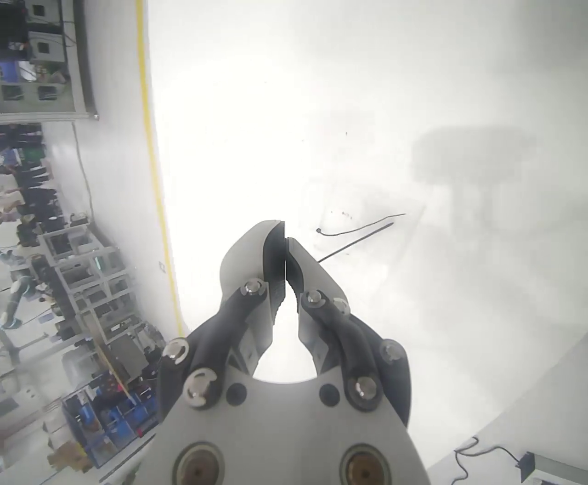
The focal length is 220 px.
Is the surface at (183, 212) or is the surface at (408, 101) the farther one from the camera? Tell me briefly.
The surface at (183, 212), I'd say.
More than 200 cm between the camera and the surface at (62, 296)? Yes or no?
yes
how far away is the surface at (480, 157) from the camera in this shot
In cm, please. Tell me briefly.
Looks like 15.0 cm.
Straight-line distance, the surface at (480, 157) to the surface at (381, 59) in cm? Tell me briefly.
Around 10.7 cm, point to point.
